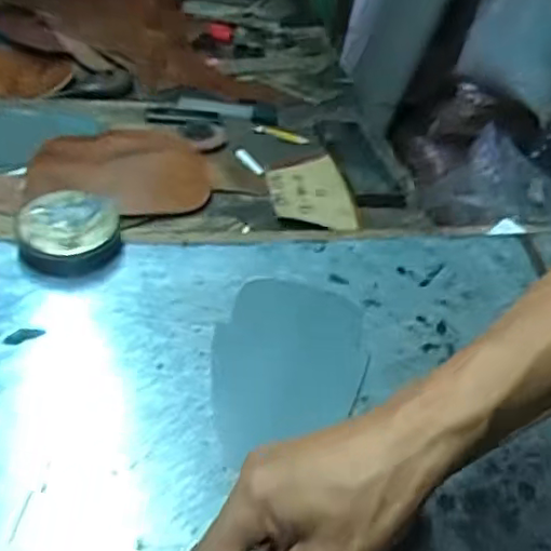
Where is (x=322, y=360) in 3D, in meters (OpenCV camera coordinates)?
(0.032, 0.059, 0.468)

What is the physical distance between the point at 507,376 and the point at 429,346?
0.18 metres

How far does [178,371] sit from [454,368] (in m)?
0.19

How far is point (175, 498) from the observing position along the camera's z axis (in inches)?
15.06

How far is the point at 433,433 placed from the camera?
0.989ft

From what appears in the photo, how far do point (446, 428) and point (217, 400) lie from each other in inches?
6.85

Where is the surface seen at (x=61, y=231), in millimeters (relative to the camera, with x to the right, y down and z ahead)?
(-160, -33, 499)

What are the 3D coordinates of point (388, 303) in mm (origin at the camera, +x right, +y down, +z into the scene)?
(85, 21, 512)

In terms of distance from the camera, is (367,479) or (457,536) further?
(457,536)

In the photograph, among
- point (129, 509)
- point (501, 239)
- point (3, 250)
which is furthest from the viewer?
point (501, 239)

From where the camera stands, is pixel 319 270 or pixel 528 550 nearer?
pixel 528 550

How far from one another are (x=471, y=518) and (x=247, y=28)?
785mm

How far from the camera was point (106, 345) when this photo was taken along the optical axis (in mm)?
458

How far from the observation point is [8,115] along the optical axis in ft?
2.29

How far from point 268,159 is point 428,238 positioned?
0.636 ft

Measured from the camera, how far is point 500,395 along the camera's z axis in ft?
1.00

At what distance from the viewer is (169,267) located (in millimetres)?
518

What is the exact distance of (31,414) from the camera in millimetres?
413

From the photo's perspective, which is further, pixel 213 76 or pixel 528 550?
pixel 213 76

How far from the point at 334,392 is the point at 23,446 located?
0.20 metres

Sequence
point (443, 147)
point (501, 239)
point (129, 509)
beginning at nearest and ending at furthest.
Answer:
point (129, 509)
point (501, 239)
point (443, 147)

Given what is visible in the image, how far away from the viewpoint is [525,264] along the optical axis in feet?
1.82

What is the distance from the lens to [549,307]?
32.9 centimetres
